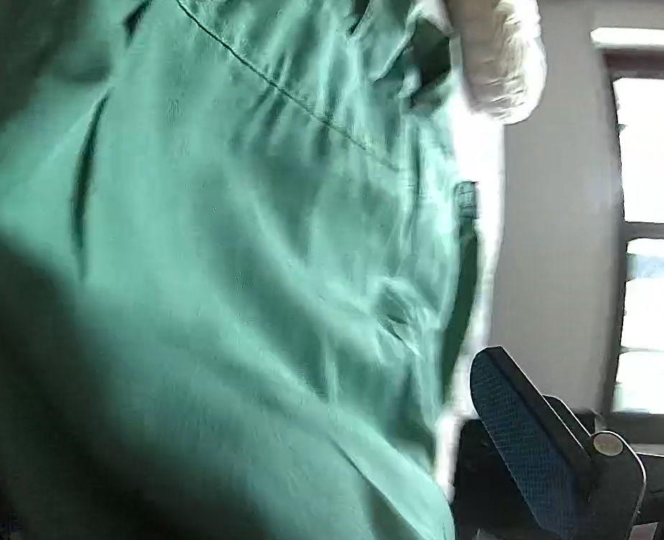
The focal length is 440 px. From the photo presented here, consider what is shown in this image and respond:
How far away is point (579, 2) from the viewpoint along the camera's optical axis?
4.351ft

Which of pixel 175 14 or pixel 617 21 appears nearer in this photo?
pixel 175 14

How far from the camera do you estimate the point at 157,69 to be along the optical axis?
0.127 metres

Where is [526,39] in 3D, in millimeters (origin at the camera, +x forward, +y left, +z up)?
(567, -308, 338)

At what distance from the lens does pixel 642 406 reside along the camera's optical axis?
1449 mm

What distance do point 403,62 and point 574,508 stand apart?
0.329 metres

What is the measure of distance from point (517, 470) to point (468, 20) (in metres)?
0.605

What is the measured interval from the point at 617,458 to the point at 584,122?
168.6 centimetres

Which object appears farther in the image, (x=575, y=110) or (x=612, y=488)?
(x=575, y=110)

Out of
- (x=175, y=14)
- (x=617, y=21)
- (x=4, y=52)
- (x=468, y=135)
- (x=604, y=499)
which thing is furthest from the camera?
(x=617, y=21)

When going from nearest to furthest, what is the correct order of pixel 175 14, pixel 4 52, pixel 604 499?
pixel 604 499 < pixel 4 52 < pixel 175 14

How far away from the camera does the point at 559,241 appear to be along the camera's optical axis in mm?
1478

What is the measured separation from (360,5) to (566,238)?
1.475 m

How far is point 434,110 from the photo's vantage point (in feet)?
1.203

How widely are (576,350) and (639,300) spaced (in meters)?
0.333

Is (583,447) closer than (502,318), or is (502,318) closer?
(583,447)

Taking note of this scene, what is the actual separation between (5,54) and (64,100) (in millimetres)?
26

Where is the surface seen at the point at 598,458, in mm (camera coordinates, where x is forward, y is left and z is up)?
(72, -54, -39)

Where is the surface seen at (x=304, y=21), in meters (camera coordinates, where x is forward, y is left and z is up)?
(0.198, 0.012, 0.124)

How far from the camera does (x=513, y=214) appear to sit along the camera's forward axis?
1.538 metres

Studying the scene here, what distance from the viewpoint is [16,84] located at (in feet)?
0.281

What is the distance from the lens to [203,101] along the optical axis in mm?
151

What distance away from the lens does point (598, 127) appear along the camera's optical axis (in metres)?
1.368
